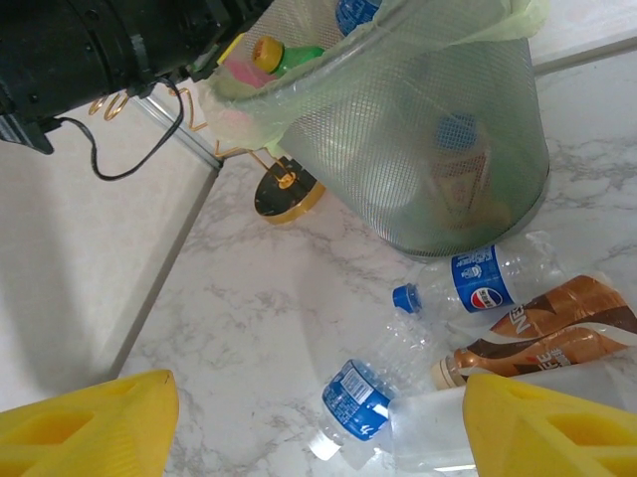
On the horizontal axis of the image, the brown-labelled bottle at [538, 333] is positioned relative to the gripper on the right.
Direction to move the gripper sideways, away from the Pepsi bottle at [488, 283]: left.
